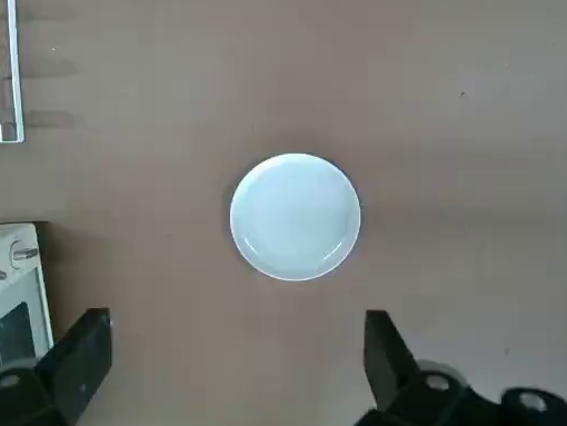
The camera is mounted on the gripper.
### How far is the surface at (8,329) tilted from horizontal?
about 89°

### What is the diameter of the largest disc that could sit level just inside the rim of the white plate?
about 169mm

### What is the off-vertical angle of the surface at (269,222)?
about 90°

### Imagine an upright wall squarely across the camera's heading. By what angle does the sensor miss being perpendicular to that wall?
about 13°

